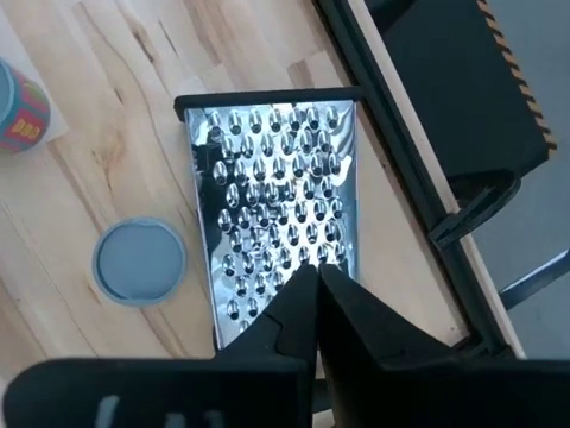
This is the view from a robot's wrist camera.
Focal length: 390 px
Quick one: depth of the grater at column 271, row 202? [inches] 10.4 in
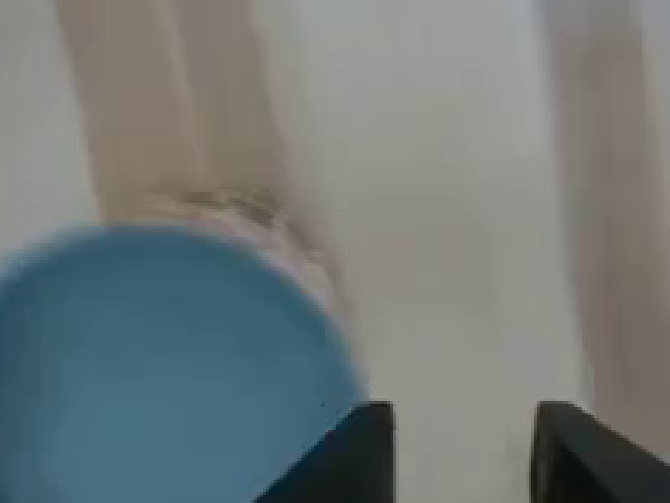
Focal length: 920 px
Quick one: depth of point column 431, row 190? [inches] 7.5 in
